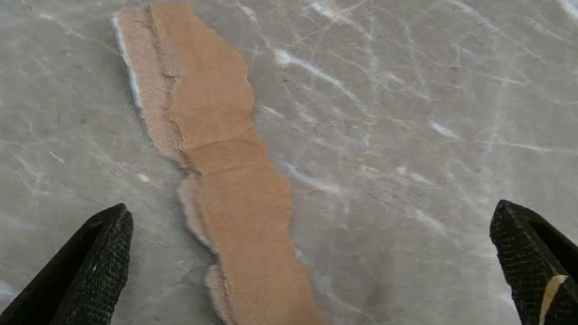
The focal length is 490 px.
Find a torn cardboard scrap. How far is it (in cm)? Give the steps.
Pixel: (233, 214)
Edges: (186, 220), (290, 190)
Apparent size = sqrt((290 - 186)**2 + (220 - 190)**2) = 108 px
Physical size ~ 3.1 cm
Distance = focal length * physical size / apparent size = 490 * 3.1 / 108 = 14.1 cm
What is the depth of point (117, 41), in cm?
14.8
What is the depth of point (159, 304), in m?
0.120
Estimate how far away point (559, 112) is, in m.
0.191
